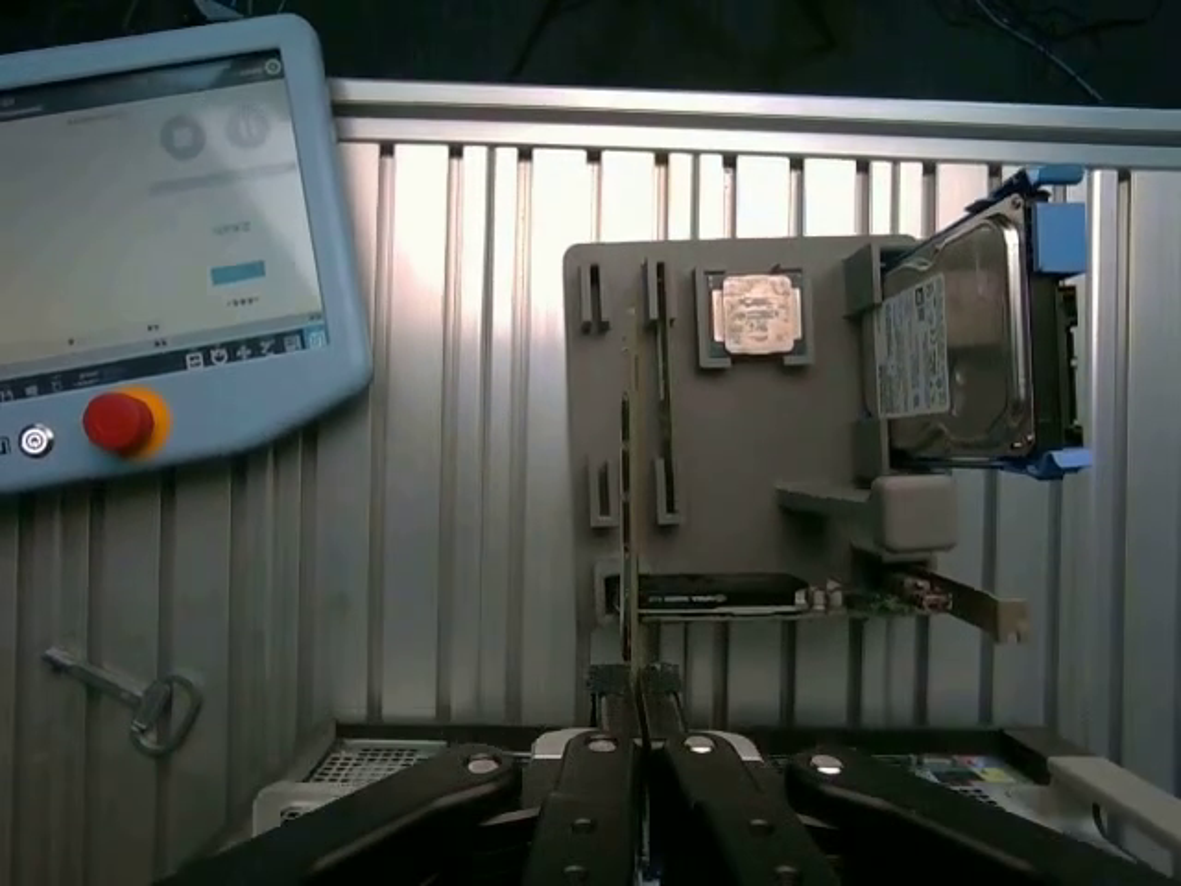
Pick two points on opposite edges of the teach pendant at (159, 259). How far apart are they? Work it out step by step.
True size ≈ 22.7 cm
Edge pixels: (127, 40), (190, 460)
Size in the image = √((190 − 127)² + (460 − 40)²) = 425 px
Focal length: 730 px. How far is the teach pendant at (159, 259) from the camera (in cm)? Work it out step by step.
Distance = focal length × true size / size in the image = 730 × 22.7 / 425 = 39.0 cm
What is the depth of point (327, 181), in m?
0.38
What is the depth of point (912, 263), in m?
0.35
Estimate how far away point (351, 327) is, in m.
0.38
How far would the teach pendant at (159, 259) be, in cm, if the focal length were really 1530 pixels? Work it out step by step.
Distance = focal length × true size / size in the image = 1530 × 22.7 / 425 = 81.7 cm
